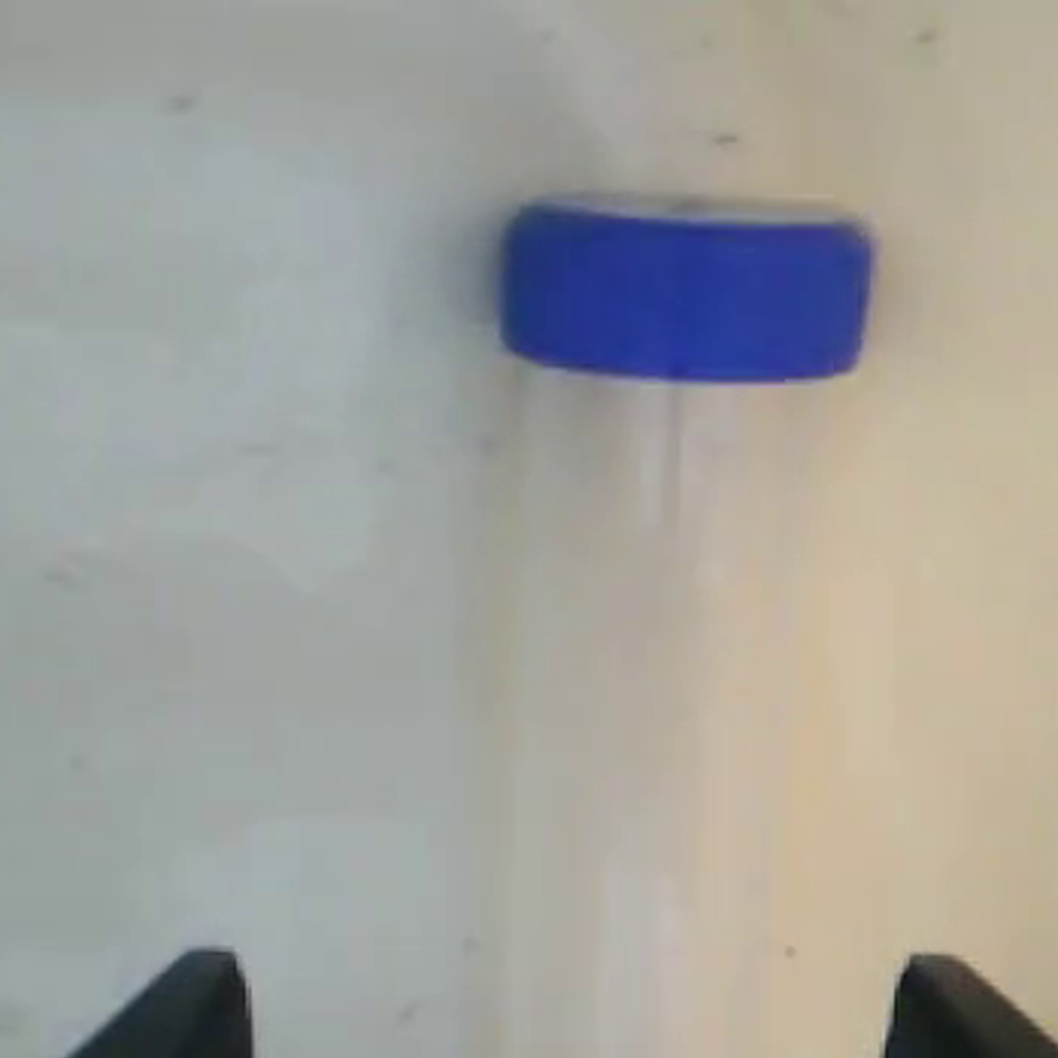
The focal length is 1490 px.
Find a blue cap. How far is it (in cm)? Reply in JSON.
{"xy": [622, 286], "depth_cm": 12.6}
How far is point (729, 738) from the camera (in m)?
0.16
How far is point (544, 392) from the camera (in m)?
0.15
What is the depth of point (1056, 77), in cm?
11.8
